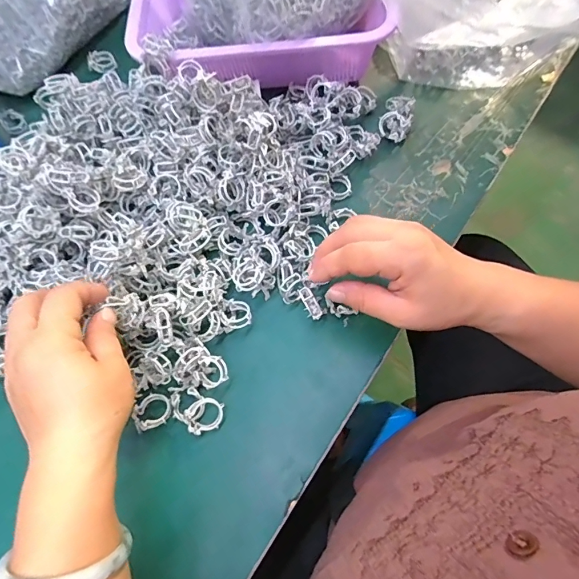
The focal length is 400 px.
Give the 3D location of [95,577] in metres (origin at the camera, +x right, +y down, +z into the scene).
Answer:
(-0.103, 0.153, 0.213)

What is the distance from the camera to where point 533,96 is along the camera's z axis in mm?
415

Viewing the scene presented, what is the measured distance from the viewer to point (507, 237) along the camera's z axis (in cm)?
112.1

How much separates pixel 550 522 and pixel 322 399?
0.171 metres

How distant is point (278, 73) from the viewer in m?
0.423

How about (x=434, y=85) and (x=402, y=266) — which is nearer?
(x=402, y=266)

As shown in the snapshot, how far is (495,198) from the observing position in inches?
47.07

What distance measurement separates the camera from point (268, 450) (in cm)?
31.1

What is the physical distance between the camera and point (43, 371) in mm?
231

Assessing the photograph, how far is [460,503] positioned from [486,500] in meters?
0.014

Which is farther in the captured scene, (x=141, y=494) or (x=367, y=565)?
(x=141, y=494)

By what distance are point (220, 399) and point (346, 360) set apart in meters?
0.108

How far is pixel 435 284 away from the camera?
25.9 cm

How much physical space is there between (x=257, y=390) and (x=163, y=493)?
10.6 cm

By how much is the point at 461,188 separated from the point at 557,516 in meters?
0.289

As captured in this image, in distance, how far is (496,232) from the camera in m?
1.119

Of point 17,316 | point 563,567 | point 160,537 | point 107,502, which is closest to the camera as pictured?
point 563,567

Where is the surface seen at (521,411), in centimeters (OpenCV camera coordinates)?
(14.1, 7.4, 24.3)

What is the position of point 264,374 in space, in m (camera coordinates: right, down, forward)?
(-0.021, 0.071, 0.334)

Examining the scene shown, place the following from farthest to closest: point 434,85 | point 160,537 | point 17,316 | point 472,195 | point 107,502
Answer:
point 434,85, point 472,195, point 160,537, point 17,316, point 107,502

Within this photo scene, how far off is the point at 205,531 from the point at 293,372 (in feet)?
0.443

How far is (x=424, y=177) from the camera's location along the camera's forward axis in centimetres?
39.0
